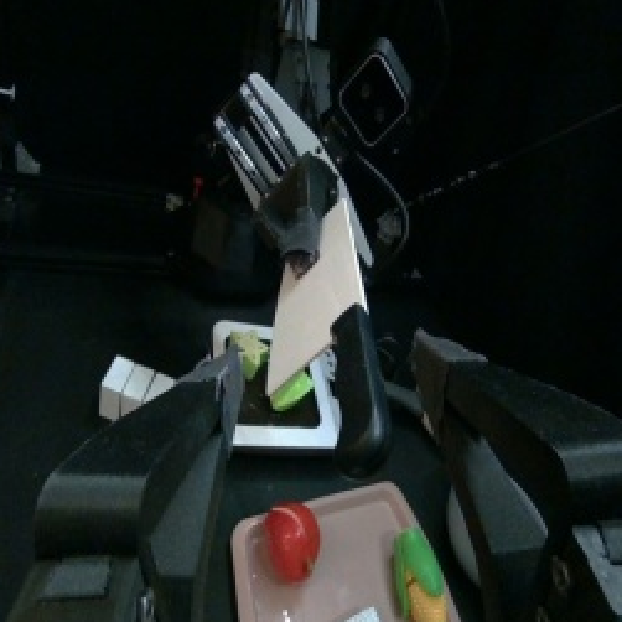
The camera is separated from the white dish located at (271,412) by 42.2 centimetres.
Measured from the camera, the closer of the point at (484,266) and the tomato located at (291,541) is the tomato located at (291,541).
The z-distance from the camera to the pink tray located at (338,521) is 41.2 centimetres.
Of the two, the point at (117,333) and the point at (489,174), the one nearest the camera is the point at (117,333).
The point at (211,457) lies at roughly 11.8 centimetres from the camera.
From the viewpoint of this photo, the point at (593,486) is 7.2 centimetres away.
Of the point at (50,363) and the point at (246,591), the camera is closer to the point at (246,591).
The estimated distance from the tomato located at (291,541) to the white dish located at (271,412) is 11.2 centimetres.
